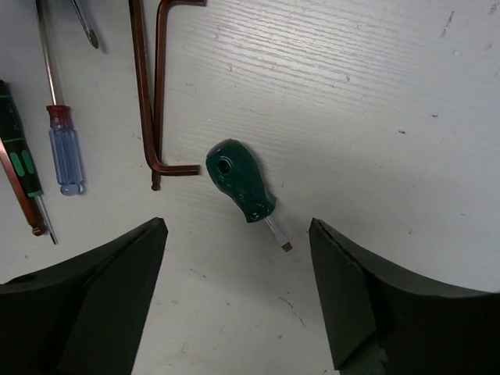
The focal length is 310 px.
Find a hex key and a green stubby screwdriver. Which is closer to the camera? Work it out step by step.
Hex key: pixel (151, 129), depth ≈ 22.9 cm
Green stubby screwdriver: pixel (233, 168), depth ≈ 20.3 cm
Depths: 20.3 < 22.9
Answer: green stubby screwdriver
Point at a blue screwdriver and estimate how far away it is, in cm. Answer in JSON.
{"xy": [63, 136], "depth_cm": 24.4}
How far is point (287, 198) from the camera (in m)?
0.234
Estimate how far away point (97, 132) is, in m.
0.248
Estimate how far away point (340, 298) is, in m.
0.103
